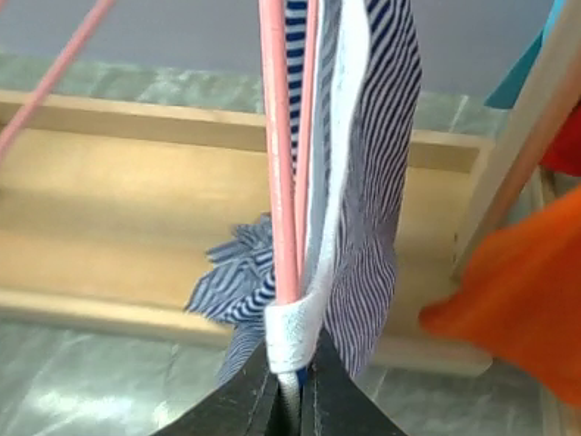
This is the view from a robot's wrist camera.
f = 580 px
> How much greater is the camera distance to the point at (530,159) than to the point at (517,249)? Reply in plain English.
Compared with the point at (517,249), the point at (530,159) is farther from the lens by 71mm.
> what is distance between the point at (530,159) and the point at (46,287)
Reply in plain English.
The actual distance between the point at (530,159) and the point at (46,287) is close to 472mm.
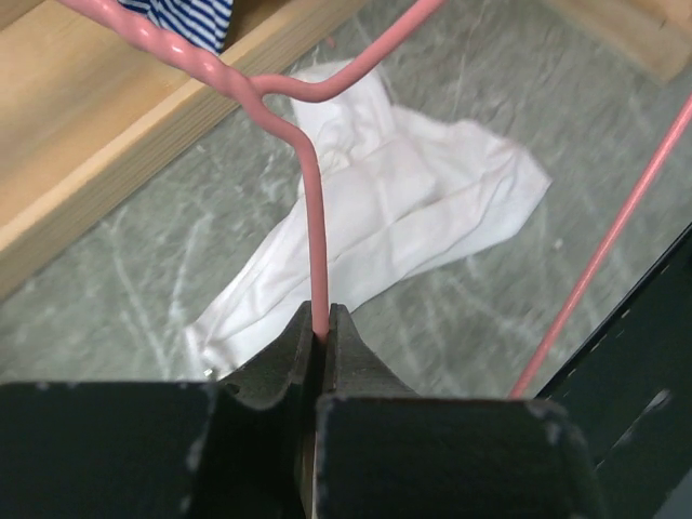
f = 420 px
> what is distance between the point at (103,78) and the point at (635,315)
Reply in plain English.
The actual distance between the point at (103,78) and the point at (635,315) is close to 536mm.
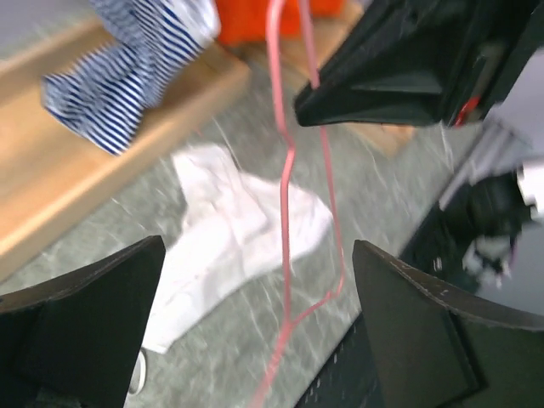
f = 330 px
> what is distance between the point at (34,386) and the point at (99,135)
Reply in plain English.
The actual distance between the point at (34,386) and the point at (99,135) is close to 473mm.
